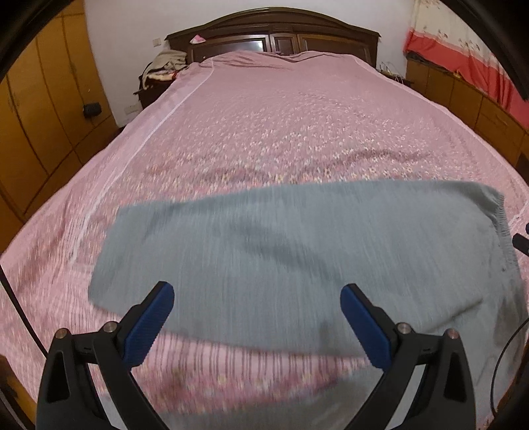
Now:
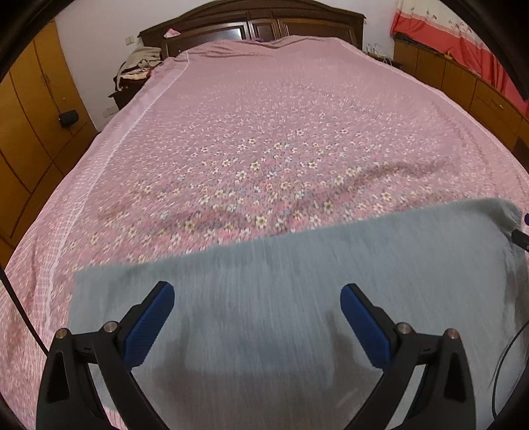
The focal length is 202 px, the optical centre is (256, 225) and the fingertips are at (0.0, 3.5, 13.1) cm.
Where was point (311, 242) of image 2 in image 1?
[315, 191]
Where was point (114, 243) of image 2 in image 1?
[160, 189]
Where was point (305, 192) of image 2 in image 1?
[311, 161]
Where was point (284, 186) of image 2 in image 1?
[296, 158]
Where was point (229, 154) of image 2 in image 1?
[255, 138]
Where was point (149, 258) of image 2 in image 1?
[189, 199]
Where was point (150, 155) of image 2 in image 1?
[188, 137]
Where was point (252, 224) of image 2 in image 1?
[272, 179]
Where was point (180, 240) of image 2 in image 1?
[216, 188]
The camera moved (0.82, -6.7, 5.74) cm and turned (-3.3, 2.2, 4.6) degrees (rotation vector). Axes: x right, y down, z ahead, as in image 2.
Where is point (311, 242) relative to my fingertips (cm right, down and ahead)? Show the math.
Same point in image 1: (315, 191)
Lens distortion: small
Corrected for the turn = (315, 191) rotated by (3.3, -2.2, -4.6) degrees = (304, 175)
Disparity in y = 175 - 242 = -67 px
Pixels from centre = 175 - 225 = -50 px
Depth = (focal length * move down - pixels from centre * move ahead) / disparity = (202 * (-6.7) - (-50) * 5.74) / (-67) = (-1353.4 - (-287)) / (-67) = -1066.4 / (-67) = 15.9 cm
Right of the camera: about 4.5 cm
Down from the camera: about 1.4 cm
Offset = (right, down, depth) - fingertips = (4.5, 1.4, 15.9) - (0.0, 3.5, 13.1) = (4.5, -2.1, 2.8) cm
Between the fingers? no
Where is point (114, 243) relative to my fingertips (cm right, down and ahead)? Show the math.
Same point in image 1: (160, 189)
Lens distortion: too large to triangulate
Estimated depth: about 16.7 cm
Right of the camera: about -14.3 cm
Down from the camera: about 1.8 cm
Offset = (right, down, depth) - fingertips = (-14.3, 1.8, 16.7) - (0.0, 3.5, 13.1) = (-14.3, -1.7, 3.6) cm
Between the fingers? no
